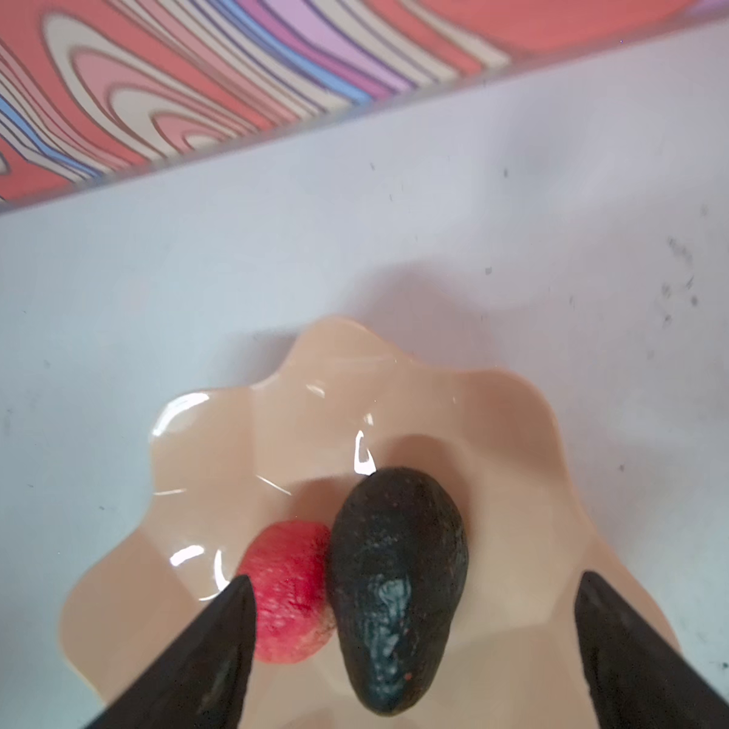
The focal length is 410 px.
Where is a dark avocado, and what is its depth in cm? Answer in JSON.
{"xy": [397, 560], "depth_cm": 16.3}
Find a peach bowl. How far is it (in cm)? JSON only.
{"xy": [263, 451], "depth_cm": 23.0}
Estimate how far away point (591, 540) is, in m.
0.159
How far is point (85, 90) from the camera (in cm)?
34.6
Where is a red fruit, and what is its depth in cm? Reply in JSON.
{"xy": [284, 563], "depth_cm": 18.4}
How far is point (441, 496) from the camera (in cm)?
18.5
